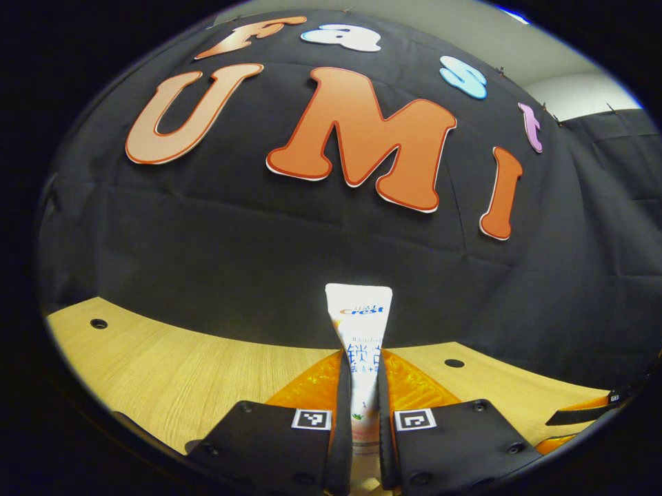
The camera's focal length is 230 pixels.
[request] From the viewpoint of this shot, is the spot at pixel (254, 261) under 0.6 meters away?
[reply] Yes
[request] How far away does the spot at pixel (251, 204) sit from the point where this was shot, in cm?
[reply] ~39.0 centimeters
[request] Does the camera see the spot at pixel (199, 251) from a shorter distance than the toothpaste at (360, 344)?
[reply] No
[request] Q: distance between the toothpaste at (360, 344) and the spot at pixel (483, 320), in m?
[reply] ~0.697 meters
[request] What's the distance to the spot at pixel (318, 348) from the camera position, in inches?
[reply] ~18.6 inches
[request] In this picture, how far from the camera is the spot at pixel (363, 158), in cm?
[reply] ~40.8 centimeters
